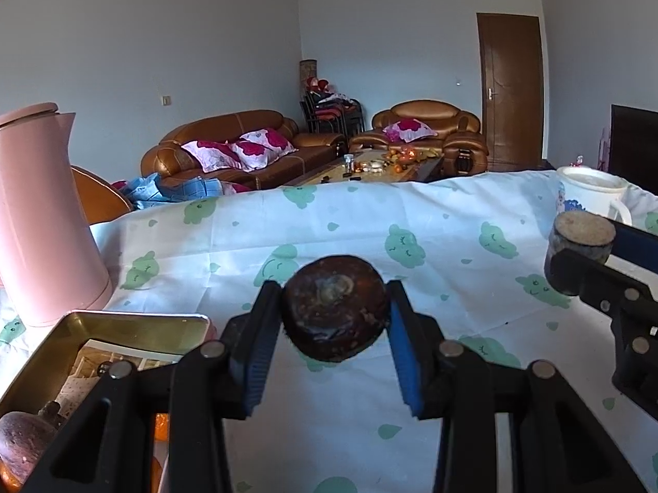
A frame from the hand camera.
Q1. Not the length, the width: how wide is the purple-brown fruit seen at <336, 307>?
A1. About 3.7 cm.

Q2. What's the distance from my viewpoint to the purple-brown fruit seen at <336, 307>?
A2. 9.9 cm or so.

